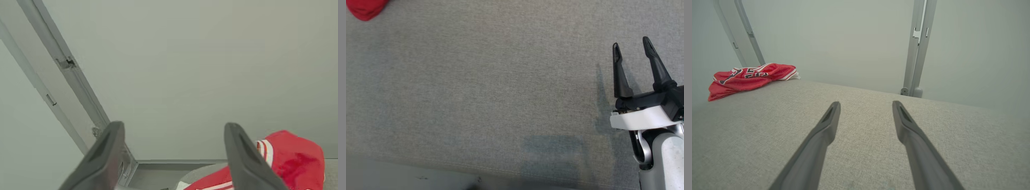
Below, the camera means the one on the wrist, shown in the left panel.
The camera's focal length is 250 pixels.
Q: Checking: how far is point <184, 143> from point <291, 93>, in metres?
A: Best guess: 0.336 metres.
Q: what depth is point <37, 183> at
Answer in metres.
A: I'd say 0.568 metres.
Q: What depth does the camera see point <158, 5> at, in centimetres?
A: Estimated at 54.8 centimetres.
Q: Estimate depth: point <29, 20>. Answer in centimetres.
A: I'd estimate 61.7 centimetres.
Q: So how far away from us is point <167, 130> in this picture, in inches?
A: 29.6 inches, roughly.
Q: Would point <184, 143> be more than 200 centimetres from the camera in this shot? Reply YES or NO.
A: NO
